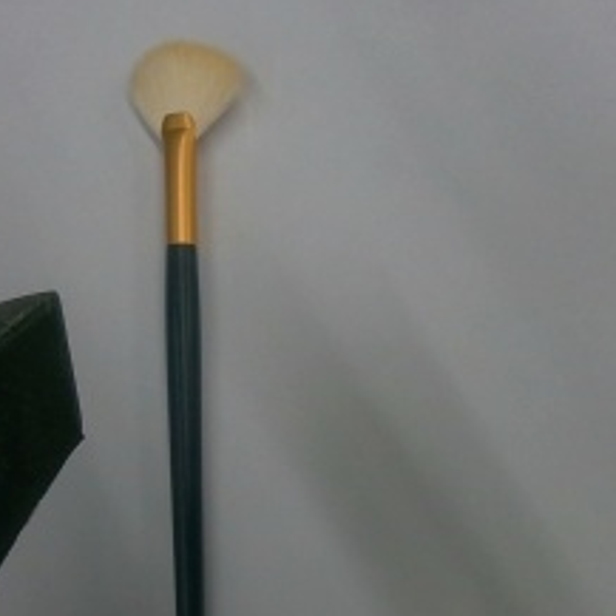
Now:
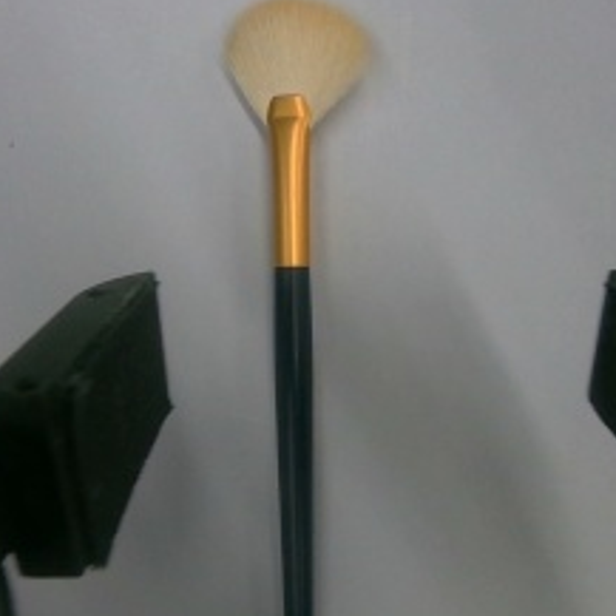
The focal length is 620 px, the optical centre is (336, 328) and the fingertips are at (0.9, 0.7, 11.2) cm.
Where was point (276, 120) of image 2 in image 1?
[168, 134]
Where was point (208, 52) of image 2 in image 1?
[115, 88]
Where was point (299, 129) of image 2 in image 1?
[186, 138]
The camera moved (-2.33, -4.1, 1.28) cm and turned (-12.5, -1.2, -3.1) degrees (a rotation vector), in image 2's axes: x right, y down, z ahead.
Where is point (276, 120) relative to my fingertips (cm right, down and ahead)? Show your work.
Same point in image 1: (168, 134)
Lens distortion: small
With the camera's turn undone = (168, 134) rotated by (12.5, 1.2, 3.1) degrees = (181, -36)
Parallax in y = -36 - 120 = -156 px
Pixels from centre = -36 - 328 = -364 px
Depth = (focal length * move down - pixels from centre * move ahead) / parallax = (620 * (-4.1) - (-364) * 1.28) / (-156) = (-2542 - (-465.92)) / (-156) = -2076.08 / (-156) = 13.3 cm
Right of the camera = (x - centre x) * depth / focal length = (276 - 336) * 13.3 / 620 = -1.3 cm
Down from the camera = (y - centre y) * depth / focal length = (120 - 328) * 13.3 / 620 = -4.5 cm
From the fingertips = (right, down, depth) - fingertips = (-1.3, -4.5, 13.3) - (0.9, 0.7, 11.2) = (-2.2, -5.2, 2.1) cm
Between the fingers? no
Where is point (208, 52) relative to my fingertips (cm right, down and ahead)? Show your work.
Same point in image 1: (115, 88)
Lens distortion: small
With the camera's turn undone = (115, 88) rotated by (12.5, 1.2, 3.1) degrees = (122, -96)
Parallax in y = -96 - 52 = -148 px
Pixels from centre = -96 - 328 = -424 px
Depth = (focal length * move down - pixels from centre * move ahead) / parallax = (620 * (-4.1) - (-424) * 1.28) / (-148) = (-2542 - (-542.72)) / (-148) = -1999.28 / (-148) = 13.5 cm
Right of the camera = (x - centre x) * depth / focal length = (208 - 336) * 13.5 / 620 = -2.8 cm
Down from the camera = (y - centre y) * depth / focal length = (52 - 328) * 13.5 / 620 = -6.0 cm
From the fingertips = (right, down, depth) - fingertips = (-2.8, -6.0, 13.5) - (0.9, 0.7, 11.2) = (-3.7, -6.7, 2.3) cm
Between the fingers? no
